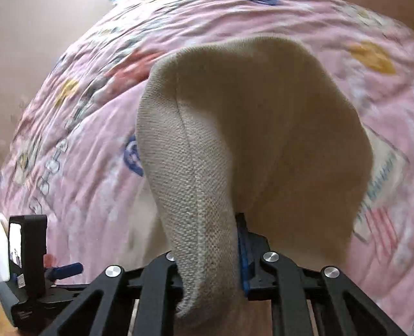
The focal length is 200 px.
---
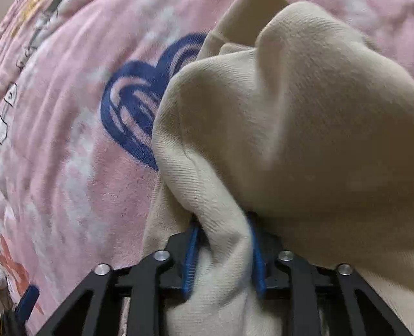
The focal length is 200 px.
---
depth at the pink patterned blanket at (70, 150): 5.9 inches
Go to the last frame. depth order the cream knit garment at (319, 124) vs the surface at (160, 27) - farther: The surface at (160, 27)
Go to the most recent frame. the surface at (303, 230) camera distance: 3.9 inches
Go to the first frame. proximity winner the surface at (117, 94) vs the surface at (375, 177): The surface at (375, 177)
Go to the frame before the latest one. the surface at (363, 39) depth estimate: 12.1 inches
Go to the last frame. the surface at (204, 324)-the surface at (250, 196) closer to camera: The surface at (204, 324)
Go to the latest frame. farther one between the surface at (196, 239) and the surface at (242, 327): The surface at (196, 239)
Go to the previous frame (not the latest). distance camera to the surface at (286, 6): 15.4 inches
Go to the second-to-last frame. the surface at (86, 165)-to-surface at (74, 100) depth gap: 3.4 inches
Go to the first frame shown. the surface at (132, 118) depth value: 14.6 inches
